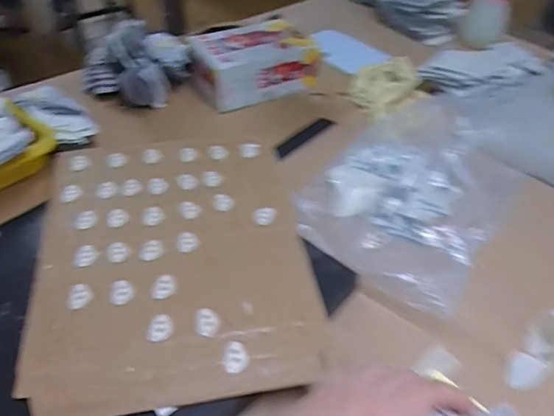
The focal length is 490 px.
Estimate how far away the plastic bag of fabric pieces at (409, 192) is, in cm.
51.7
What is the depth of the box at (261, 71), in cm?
69.5
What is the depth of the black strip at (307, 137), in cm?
63.5
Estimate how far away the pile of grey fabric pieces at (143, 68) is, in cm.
68.7
